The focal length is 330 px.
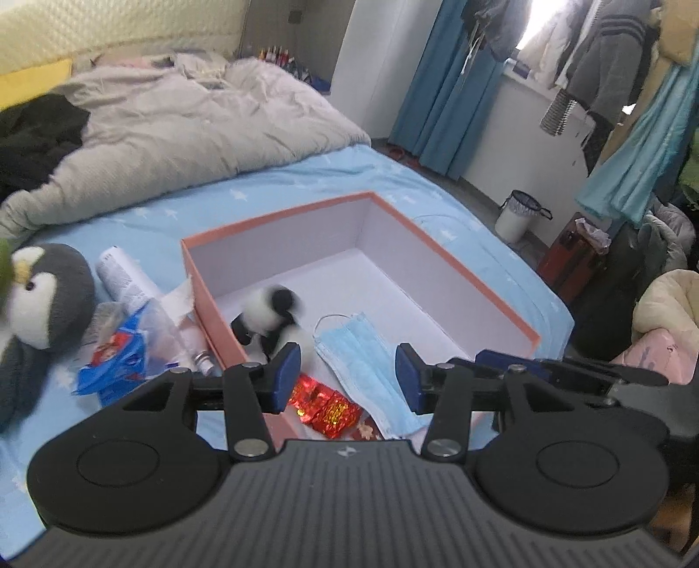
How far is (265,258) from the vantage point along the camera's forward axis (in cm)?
45.1

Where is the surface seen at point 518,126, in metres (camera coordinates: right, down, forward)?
(1.132, -0.999, 1.831)

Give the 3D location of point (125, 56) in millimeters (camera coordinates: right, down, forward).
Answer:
(-1126, -1099, 1070)

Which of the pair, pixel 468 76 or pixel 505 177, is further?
pixel 505 177

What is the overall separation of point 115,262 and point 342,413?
350 mm

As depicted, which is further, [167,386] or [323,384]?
[323,384]

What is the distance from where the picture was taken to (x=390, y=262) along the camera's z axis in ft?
1.741

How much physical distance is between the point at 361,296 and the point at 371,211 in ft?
0.452

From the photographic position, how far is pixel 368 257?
56.8cm

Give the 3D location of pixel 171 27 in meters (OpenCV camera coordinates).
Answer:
(-0.922, -1.278, 1.137)

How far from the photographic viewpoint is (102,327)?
30.1cm

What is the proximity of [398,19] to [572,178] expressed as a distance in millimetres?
1491

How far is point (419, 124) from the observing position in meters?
2.221

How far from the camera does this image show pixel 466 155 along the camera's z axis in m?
2.143

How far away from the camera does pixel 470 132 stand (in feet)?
6.632

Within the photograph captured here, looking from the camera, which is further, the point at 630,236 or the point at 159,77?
the point at 630,236

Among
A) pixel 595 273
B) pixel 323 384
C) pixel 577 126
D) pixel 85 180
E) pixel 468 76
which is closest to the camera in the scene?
pixel 323 384

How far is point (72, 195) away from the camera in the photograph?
1.295ft

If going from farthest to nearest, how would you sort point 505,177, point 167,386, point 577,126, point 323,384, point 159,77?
1. point 505,177
2. point 577,126
3. point 159,77
4. point 323,384
5. point 167,386

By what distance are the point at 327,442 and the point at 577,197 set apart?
130.1 centimetres

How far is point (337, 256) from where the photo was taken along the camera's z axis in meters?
0.554

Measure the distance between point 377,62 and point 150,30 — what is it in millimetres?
1373

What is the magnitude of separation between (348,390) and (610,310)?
1424 millimetres
